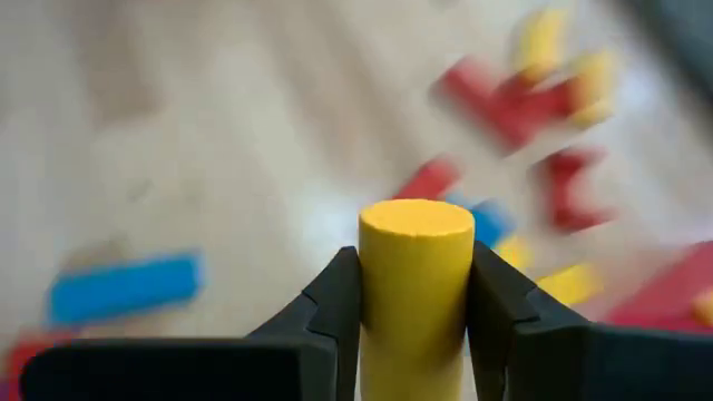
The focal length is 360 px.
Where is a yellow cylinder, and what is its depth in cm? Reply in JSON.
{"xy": [417, 232], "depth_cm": 8.2}
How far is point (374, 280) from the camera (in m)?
0.087
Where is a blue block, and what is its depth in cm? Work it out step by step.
Pixel: (105, 293)
Edge pixels: (120, 264), (129, 313)
Size in pixels = √((129 − 120)² + (313 − 264)²) = 50 px
Actual size ≈ 2.9 cm
Distance from the camera = focal length × actual size / size in pixels = 360 × 2.9 / 50 = 20.9 cm
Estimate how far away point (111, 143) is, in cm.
24.3
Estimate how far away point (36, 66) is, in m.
0.246
